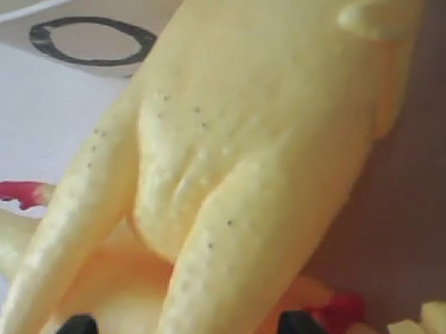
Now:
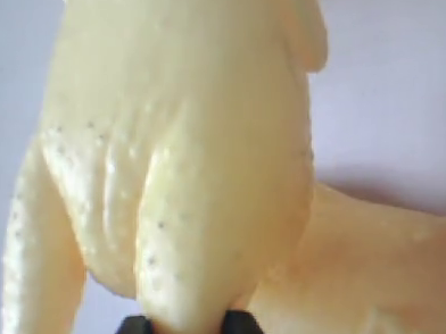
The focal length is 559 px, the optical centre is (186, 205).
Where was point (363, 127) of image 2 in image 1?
hidden
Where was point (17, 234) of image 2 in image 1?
moved
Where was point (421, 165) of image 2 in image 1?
hidden
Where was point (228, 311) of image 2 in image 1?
on the gripper
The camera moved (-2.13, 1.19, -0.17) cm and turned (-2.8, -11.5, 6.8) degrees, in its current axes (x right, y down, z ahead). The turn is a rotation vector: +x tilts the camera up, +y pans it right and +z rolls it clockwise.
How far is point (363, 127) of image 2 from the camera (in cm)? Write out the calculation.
Match in image 1: hidden, so can't triangulate
Depth ≈ 26.2 cm
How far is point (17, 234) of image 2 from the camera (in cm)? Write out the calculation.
Match in image 1: it moved, so can't triangulate
Depth ≈ 14.7 cm
